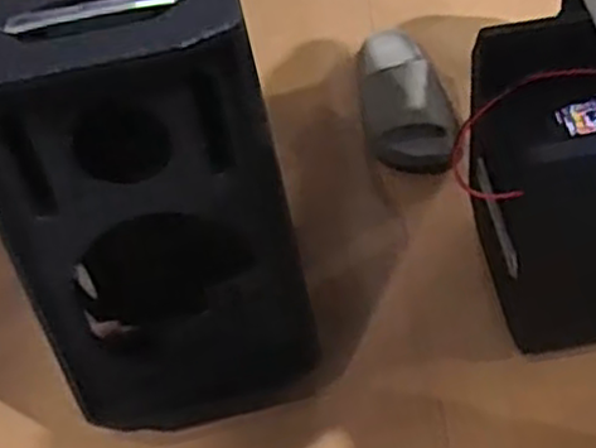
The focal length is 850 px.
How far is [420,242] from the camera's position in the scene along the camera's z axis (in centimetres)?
103.1

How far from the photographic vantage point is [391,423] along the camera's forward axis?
897mm

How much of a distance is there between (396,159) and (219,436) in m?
0.411

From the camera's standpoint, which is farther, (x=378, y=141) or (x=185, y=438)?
(x=378, y=141)

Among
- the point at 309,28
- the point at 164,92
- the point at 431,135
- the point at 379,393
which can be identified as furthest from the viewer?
the point at 309,28

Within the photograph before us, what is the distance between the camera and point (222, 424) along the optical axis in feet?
3.078

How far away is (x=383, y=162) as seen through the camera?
1115 millimetres

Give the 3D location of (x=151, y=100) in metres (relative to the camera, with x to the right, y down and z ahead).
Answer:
(-0.120, -0.103, 0.724)

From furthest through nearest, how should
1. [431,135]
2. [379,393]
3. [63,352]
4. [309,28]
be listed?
[309,28] > [431,135] > [379,393] > [63,352]

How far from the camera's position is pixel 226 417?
0.940m

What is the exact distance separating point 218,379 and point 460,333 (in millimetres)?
268

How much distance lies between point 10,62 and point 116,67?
0.089 meters

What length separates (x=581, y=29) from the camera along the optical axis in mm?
797

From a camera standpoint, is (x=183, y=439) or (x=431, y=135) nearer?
(x=183, y=439)

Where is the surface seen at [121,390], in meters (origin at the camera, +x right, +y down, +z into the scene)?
(-0.174, 0.166, 0.887)

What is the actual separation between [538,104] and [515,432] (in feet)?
1.100

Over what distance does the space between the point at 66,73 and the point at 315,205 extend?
481 mm

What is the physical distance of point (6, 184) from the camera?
29.39 inches

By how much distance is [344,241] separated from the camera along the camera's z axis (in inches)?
42.20

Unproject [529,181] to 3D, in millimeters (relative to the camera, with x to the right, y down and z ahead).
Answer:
(245, -45, 878)

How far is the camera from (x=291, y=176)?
1139mm

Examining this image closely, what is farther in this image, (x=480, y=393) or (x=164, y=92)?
(x=480, y=393)

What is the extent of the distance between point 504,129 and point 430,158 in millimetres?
213
